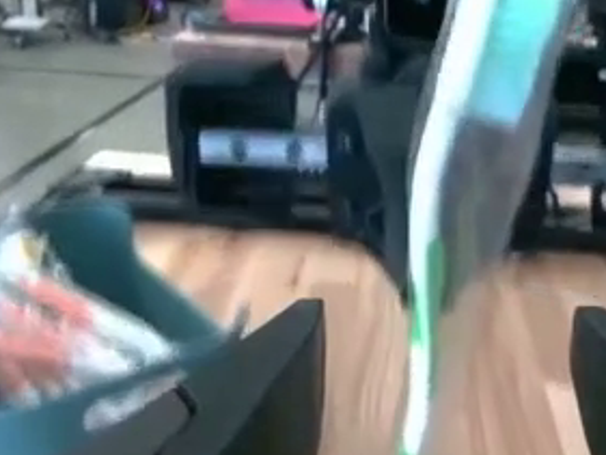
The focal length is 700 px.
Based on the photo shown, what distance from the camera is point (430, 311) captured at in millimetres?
166

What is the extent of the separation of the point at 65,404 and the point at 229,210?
0.373 ft

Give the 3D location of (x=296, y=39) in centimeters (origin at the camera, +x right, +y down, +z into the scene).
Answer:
(-1.1, -45.0, 168.8)

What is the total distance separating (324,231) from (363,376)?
228 mm

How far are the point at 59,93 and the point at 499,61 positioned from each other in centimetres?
479.9

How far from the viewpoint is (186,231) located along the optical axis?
66.1 cm

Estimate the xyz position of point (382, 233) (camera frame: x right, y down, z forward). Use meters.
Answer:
(0.027, 0.002, 0.230)

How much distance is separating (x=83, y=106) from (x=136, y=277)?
410.1cm

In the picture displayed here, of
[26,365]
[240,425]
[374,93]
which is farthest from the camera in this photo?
[26,365]

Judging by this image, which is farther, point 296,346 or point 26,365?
point 26,365

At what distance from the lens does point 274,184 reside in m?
0.27

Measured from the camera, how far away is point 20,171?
10.996 ft

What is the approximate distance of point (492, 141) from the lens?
5.12 inches

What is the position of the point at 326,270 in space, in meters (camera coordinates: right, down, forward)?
(0.022, 0.036, 0.595)

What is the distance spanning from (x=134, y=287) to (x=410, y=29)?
0.30 m

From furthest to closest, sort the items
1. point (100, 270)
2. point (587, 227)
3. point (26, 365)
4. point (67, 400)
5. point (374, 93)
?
point (587, 227) > point (100, 270) > point (26, 365) > point (67, 400) > point (374, 93)

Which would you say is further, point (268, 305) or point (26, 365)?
point (268, 305)

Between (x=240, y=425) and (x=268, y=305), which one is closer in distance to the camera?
(x=240, y=425)

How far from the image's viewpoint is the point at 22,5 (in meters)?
5.63

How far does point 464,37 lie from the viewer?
11.8 centimetres

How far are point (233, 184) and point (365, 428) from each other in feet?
0.67

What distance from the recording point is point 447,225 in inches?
5.74

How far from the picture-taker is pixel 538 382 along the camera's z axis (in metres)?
0.45
